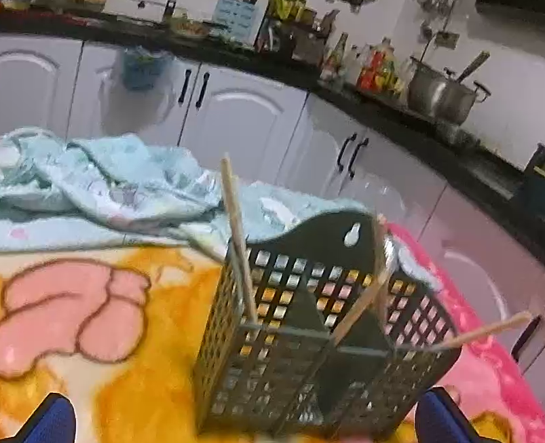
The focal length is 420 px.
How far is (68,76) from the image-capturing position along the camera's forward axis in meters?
1.241

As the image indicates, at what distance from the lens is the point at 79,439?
0.226 metres

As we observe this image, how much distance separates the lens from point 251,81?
143.9cm

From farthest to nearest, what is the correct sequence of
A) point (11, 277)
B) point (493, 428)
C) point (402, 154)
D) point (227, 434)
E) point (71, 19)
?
point (71, 19), point (402, 154), point (493, 428), point (11, 277), point (227, 434)

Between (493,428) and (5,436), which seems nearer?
(5,436)

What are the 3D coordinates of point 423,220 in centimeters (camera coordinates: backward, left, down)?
(-88.0, -33.0, -0.9)

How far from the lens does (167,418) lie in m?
0.268

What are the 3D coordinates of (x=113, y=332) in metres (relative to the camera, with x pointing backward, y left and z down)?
(-0.325, 0.134, 0.091)

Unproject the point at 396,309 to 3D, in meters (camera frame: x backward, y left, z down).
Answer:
(-0.343, -0.107, 0.072)

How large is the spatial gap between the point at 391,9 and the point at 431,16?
0.890 ft

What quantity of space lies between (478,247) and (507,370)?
0.950 ft

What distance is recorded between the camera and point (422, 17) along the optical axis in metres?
1.779

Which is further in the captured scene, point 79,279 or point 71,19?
point 71,19

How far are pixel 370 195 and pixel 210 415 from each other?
903 millimetres

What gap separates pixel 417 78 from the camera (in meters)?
1.271

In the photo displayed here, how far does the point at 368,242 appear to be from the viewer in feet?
1.008

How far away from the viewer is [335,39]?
1903 mm

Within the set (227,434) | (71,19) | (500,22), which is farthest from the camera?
(500,22)

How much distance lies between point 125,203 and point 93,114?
40.22 inches

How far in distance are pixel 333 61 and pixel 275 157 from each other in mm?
646

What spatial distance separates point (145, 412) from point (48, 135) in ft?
1.823

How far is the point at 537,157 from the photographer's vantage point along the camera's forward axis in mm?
991

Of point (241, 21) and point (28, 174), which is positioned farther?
point (241, 21)
